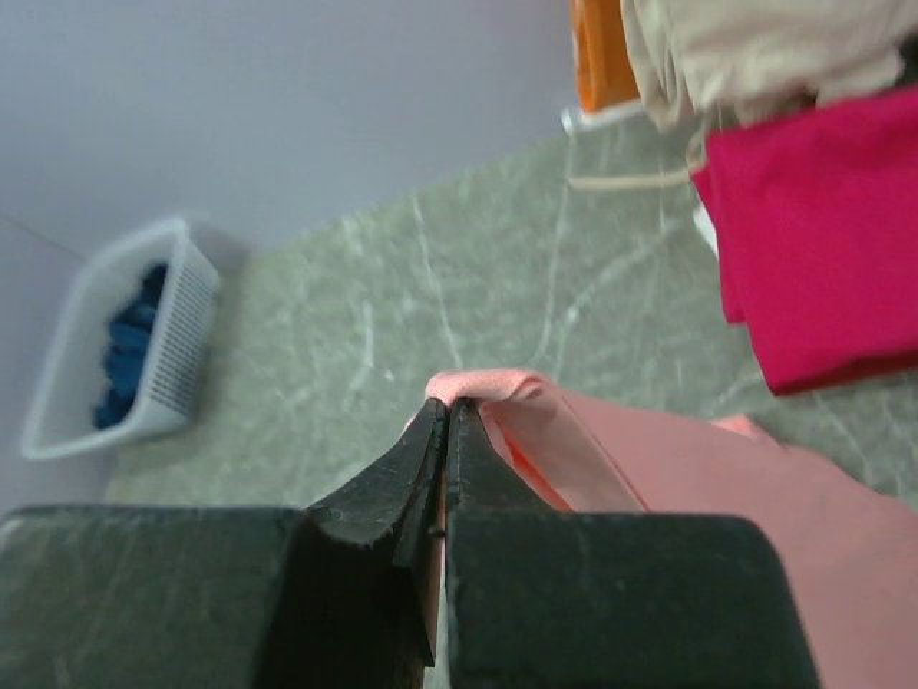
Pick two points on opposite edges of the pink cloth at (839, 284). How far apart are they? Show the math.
Physical size ≈ 21.4 cm
Edges: (801, 114), (860, 377)
Size in the image = √((860 − 801)² + (377 − 114)²) = 270 px
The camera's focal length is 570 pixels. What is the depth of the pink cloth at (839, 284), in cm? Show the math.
Depth = focal length × physical size / size in the image = 570 × 21.4 / 270 = 45.2 cm
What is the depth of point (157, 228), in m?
0.879
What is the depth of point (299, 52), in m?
0.632
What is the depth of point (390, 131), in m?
0.727
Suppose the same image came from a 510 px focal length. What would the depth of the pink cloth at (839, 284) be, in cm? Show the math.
Depth = focal length × physical size / size in the image = 510 × 21.4 / 270 = 40.4 cm
